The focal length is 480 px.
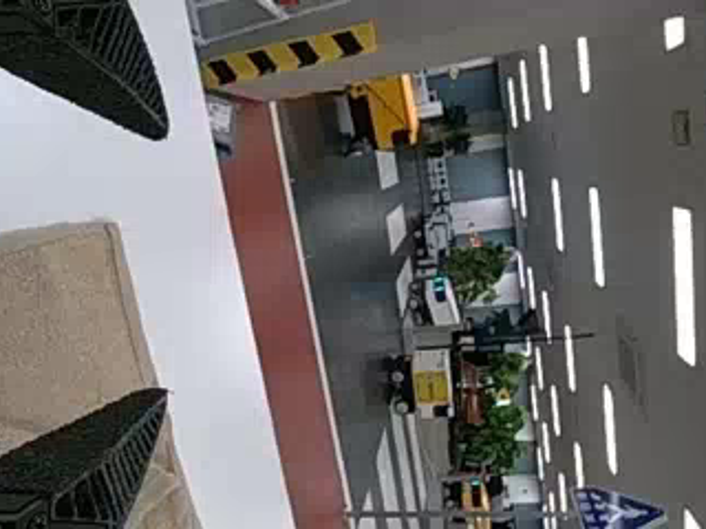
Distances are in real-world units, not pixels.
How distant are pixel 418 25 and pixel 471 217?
9104 mm

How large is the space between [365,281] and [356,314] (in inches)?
24.92

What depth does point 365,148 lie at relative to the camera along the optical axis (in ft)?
15.553

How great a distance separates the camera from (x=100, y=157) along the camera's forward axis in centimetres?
35.5

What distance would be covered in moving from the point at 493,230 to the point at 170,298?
35.070 ft

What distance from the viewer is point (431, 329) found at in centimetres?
687.4

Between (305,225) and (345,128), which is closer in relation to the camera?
(305,225)

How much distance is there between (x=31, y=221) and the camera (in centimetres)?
29.4

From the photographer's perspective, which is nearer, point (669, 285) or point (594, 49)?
point (669, 285)

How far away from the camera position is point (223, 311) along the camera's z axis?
1.650 ft

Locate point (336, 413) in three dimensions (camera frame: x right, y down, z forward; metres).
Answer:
(-0.124, 1.137, 3.651)

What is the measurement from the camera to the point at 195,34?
1981mm

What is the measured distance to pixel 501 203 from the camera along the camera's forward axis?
10.537 m

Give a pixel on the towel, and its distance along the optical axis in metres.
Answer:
[47,329], 0.289 metres

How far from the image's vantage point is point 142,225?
39.3cm

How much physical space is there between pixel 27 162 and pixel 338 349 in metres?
3.648

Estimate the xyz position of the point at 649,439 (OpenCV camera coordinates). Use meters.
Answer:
(3.163, 1.871, 5.006)

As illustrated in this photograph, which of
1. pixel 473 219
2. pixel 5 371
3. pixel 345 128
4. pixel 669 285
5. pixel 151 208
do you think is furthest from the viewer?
pixel 473 219
